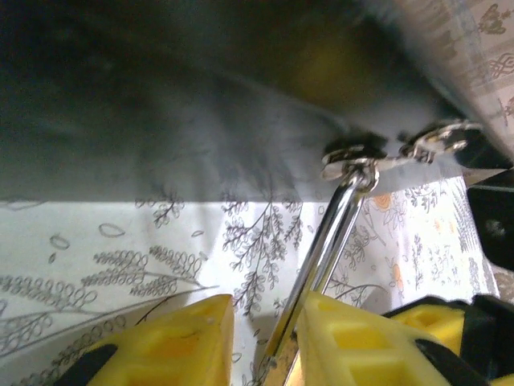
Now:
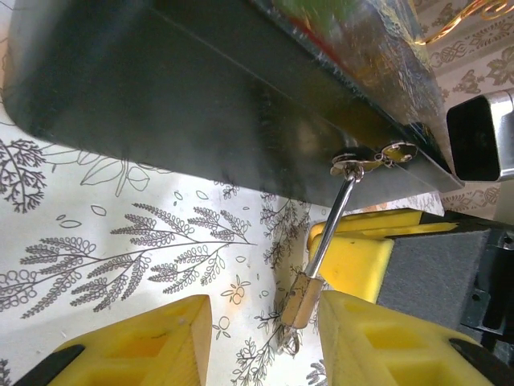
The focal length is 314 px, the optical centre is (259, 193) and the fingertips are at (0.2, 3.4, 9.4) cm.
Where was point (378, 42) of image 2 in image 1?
out of view
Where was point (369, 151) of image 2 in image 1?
[392, 143]
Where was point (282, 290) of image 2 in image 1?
[263, 343]
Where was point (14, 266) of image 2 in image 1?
out of view
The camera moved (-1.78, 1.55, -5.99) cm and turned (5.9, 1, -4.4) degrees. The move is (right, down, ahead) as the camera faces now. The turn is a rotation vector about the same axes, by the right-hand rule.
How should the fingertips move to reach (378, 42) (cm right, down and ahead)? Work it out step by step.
In image 1: out of view, so can't triangulate
Depth by eye ~ 11.9 cm
Right of the camera = (x - centre x) * depth / focal length = (378 - 259) * 11.9 / 314 = 4.5 cm
Down from the camera = (y - centre y) * depth / focal length = (42 - 193) * 11.9 / 314 = -5.7 cm
From the fingertips = (right, down, depth) - fingertips = (4.5, -5.7, 11.9) - (0.2, 3.4, 9.4) = (4.3, -9.1, 2.5) cm
Would closing now pinch that exact spot? no
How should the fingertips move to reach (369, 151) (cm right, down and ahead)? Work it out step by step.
In image 1: (392, 143)
Lens distortion: small
Without the rotation = (392, 143) rotated by (-5.9, -1, 4.4) degrees = (387, 186)
Shift in y = 186 - 151 = 35 px
Pixels from centre = 186 - 193 = -7 px
Depth = (focal length * move down - pixels from centre * move ahead) / shift = (314 * 1.55 - (-7) * (-5.99)) / 35 = (486.7 - 41.93) / 35 = 444.77 / 35 = 12.7 cm
Right of the camera = (x - centre x) * depth / focal length = (369 - 259) * 12.7 / 314 = 4.4 cm
Down from the camera = (y - centre y) * depth / focal length = (151 - 193) * 12.7 / 314 = -1.7 cm
From the fingertips = (right, down, depth) - fingertips = (4.4, -1.7, 12.7) - (0.2, 3.4, 9.4) = (4.2, -5.1, 3.3) cm
Would closing now pinch that exact spot? no
